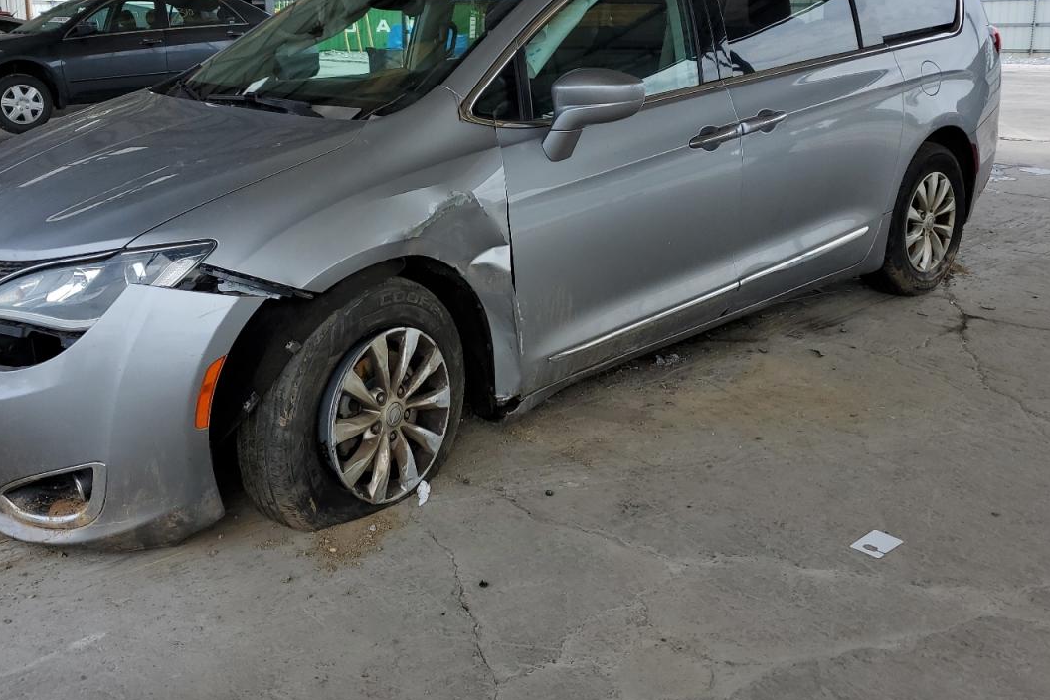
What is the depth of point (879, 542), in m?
2.759
